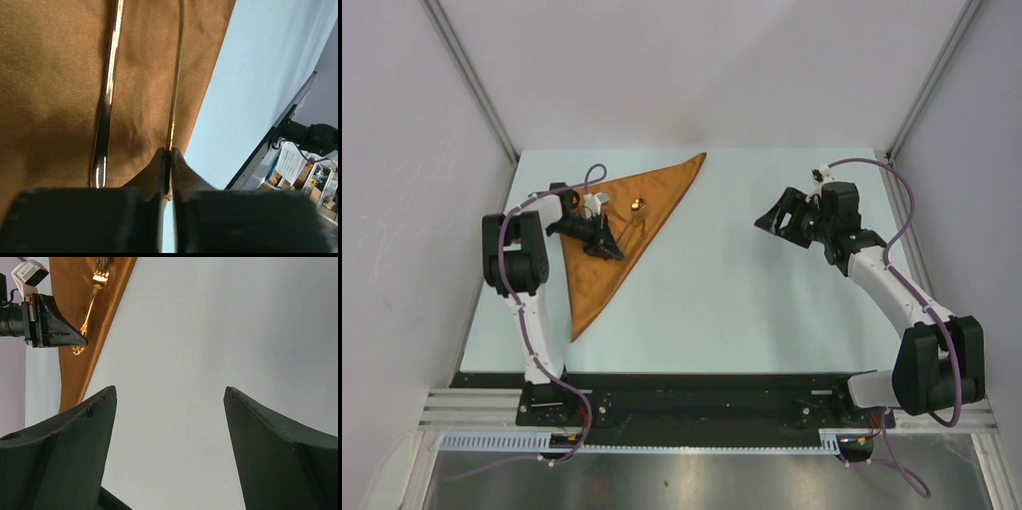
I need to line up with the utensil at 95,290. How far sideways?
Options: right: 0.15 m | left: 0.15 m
left: 0.15 m
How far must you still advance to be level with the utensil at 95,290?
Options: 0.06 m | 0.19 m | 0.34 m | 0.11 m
0.34 m
